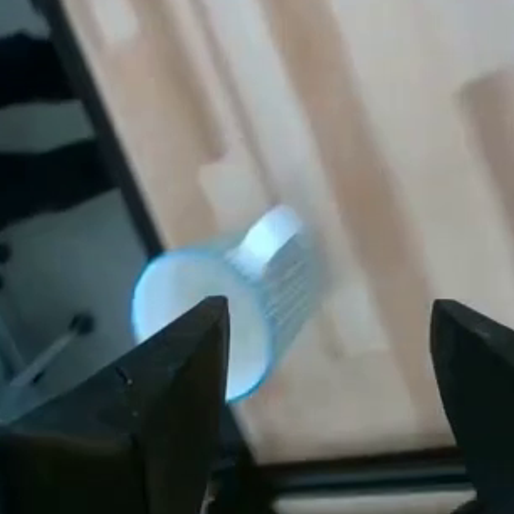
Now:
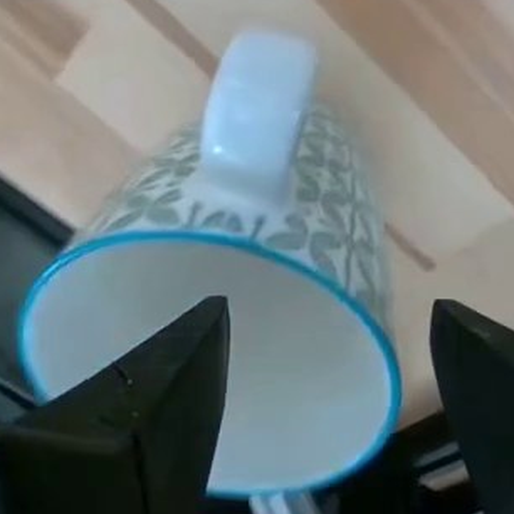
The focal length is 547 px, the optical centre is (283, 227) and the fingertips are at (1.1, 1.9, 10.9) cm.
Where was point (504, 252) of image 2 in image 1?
[375, 370]
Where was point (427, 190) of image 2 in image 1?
[348, 312]
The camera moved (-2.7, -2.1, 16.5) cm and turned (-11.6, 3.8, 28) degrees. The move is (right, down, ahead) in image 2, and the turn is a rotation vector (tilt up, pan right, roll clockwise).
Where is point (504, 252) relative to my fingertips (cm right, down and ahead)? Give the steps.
In image 1: (375, 370)
Lens distortion: small
Corrected for the turn = (375, 370) rotated by (11.6, -3.8, -28) degrees = (366, 211)
Disparity in x = 366 − 504 = -138 px
Pixels from centre = 366 − 283 = 83 px
Depth = (focal length × move right − pixels from centre × move ahead) / disparity = (547 × (-2.7) − 83 × 16.5) / (-138) = (-1476.9 − 1369.5) / (-138) = -2846.4 / (-138) = 20.6 cm
Right of the camera = (x − centre x) × depth / focal length = (504 − 283) × 20.6 / 547 = 8.3 cm
Down from the camera = (y − centre y) × depth / focal length = (252 − 227) × 20.6 / 547 = 0.9 cm
Offset = (right, down, depth) − fingertips = (8.3, 0.9, 20.6) − (1.1, 1.9, 10.9) = (7.2, -1.0, 9.7) cm
Would closing now pinch that exact spot? no
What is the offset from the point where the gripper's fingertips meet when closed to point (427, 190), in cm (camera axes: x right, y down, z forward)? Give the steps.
In image 1: (348, 312)
Lens distortion: small
Corrected for the turn = (348, 312) rotated by (11.6, -3.8, -28) degrees = (318, 173)
Disparity in x = 318 − 427 = -109 px
Pixels from centre = 318 − 283 = 35 px
Depth = (focal length × move right − pixels from centre × move ahead) / disparity = (547 × (-2.7) − 35 × 16.5) / (-109) = (-1476.9 − 577.5) / (-109) = -2054.4 / (-109) = 18.8 cm
Right of the camera = (x − centre x) × depth / focal length = (427 − 283) × 18.8 / 547 = 4.9 cm
Down from the camera = (y − centre y) × depth / focal length = (190 − 227) × 18.8 / 547 = -1.3 cm
Offset = (right, down, depth) − fingertips = (4.9, -1.3, 18.8) − (1.1, 1.9, 10.9) = (3.8, -3.2, 7.9) cm
Would closing now pinch that exact spot? no
